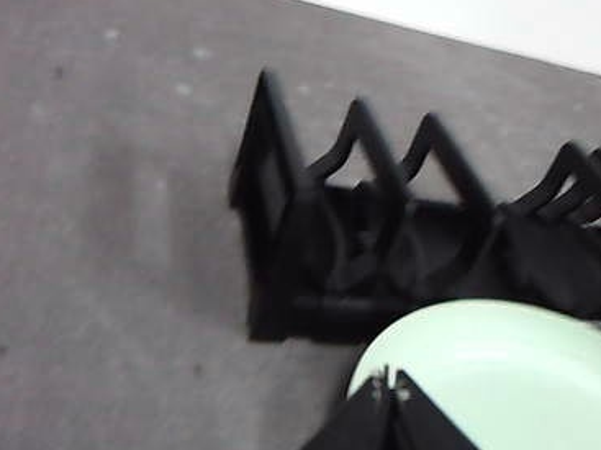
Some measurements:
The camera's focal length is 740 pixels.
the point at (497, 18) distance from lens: 81.8 centimetres
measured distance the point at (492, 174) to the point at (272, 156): 24.5 centimetres
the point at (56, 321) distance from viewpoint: 31.1 centimetres
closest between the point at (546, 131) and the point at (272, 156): the point at (272, 156)
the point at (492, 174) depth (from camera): 55.2 centimetres
